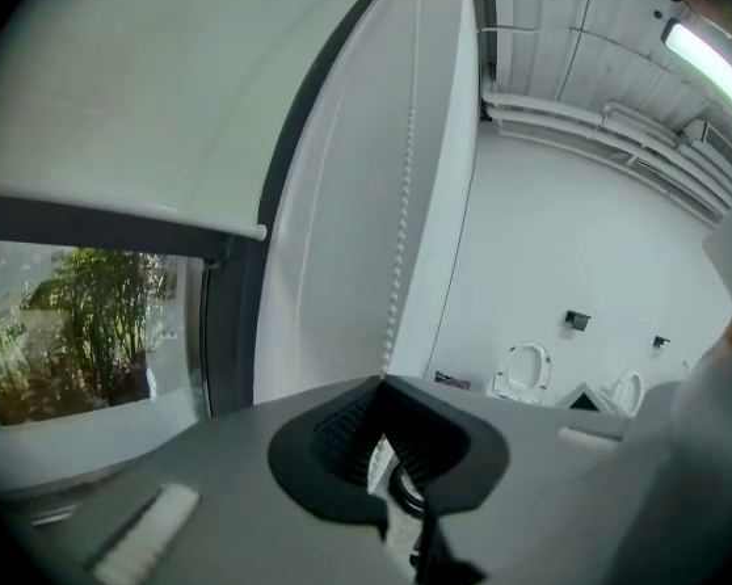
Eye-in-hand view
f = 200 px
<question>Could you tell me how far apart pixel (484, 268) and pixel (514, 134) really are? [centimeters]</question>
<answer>Around 132.9 centimeters.</answer>
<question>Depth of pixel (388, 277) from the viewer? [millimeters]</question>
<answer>Around 205 millimeters.</answer>
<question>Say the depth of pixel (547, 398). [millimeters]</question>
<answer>Around 1057 millimeters.</answer>
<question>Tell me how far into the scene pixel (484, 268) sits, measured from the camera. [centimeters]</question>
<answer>Around 144.6 centimeters.</answer>
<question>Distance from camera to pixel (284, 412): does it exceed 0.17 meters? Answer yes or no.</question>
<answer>No.</answer>
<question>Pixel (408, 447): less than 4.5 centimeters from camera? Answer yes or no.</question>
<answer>No.</answer>
